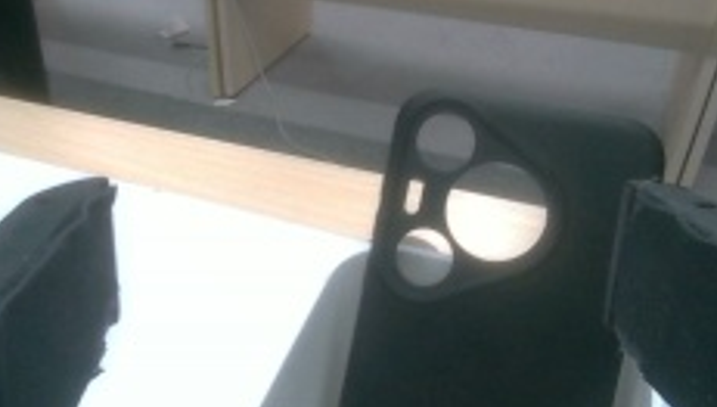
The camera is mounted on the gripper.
Operator: How far back from the lens is the spot at pixel (287, 48)? Tell me briefly.
Robot: Somewhere near 2.12 meters.
Operator: depth from camera for the spot at pixel (377, 237)
Tell me briefly.
Robot: Roughly 0.21 meters.
Operator: So which is further, the spot at pixel (715, 57) or the case at (488, 327)? Tell me briefly.
Robot: Looks like the spot at pixel (715, 57).
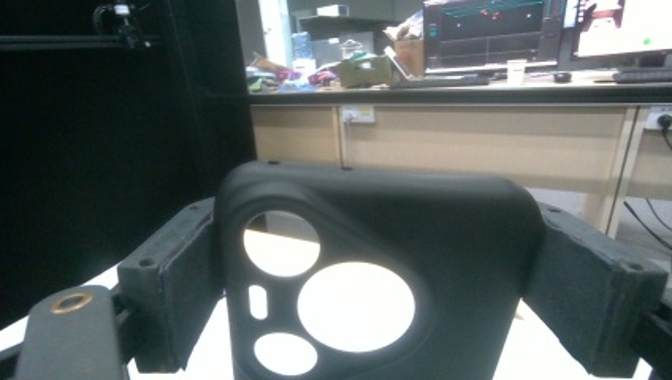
Operator: How far back from the lens is the spot at pixel (504, 208)? Tell me briefly.
Robot: Somewhere near 0.08 meters.
Operator: depth from camera for the spot at pixel (48, 271)
Tell me briefly.
Robot: Roughly 1.10 meters.
Operator: So which is further, the spot at pixel (636, 129) or the spot at pixel (488, 268)? Tell me briefly.
Robot: Looks like the spot at pixel (636, 129).
